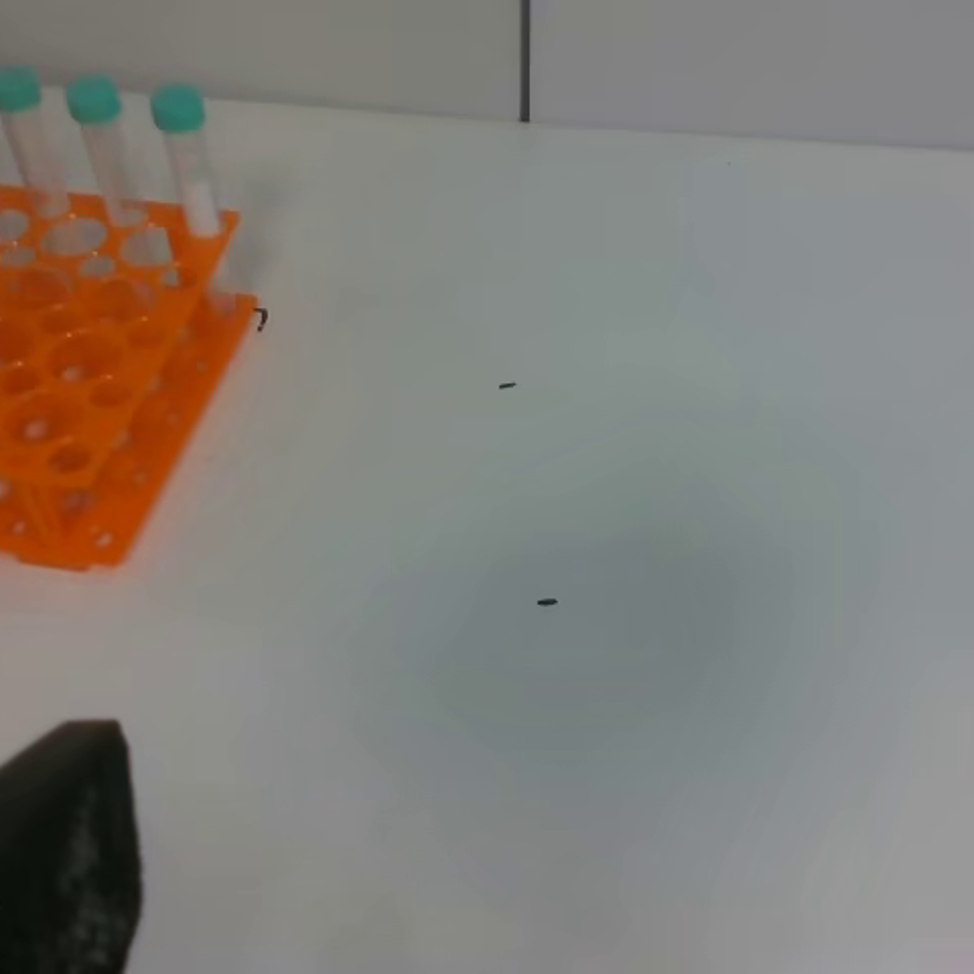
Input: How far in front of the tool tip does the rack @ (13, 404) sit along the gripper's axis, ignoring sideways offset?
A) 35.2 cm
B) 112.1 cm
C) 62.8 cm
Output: A
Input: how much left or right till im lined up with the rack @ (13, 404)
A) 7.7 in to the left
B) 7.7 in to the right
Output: A
